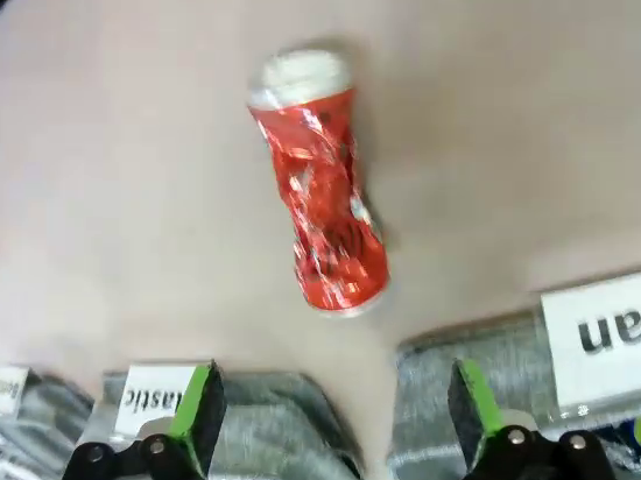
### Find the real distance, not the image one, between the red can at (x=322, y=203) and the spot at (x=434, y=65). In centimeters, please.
I'd say 8.7 centimeters.

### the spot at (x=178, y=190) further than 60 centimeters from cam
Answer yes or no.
no

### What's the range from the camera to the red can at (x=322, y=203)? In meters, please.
The camera is 0.199 meters from the red can at (x=322, y=203).

